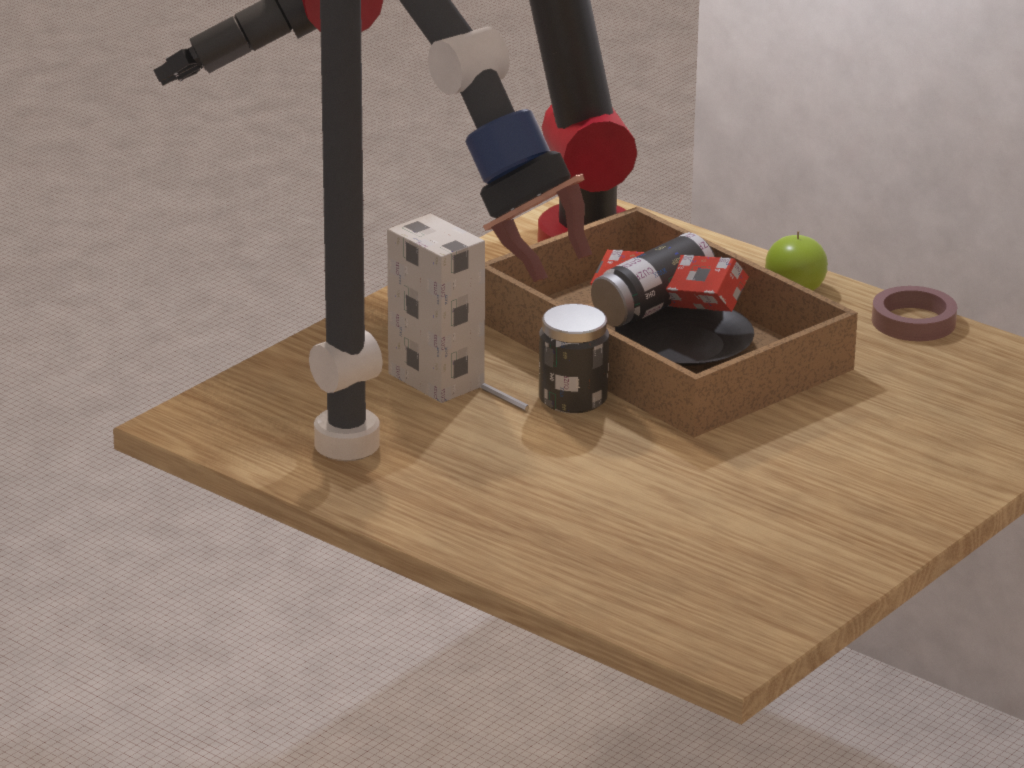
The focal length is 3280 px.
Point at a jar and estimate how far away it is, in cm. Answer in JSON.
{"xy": [643, 280], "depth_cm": 387.6}
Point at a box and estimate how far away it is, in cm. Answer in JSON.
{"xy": [436, 307], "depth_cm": 372.8}
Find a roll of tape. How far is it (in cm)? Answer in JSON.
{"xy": [914, 325], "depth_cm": 391.9}
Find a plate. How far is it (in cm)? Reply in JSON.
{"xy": [691, 334], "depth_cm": 392.4}
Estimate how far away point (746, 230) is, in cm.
452.4
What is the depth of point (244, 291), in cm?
567.8
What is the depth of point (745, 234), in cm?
452.8
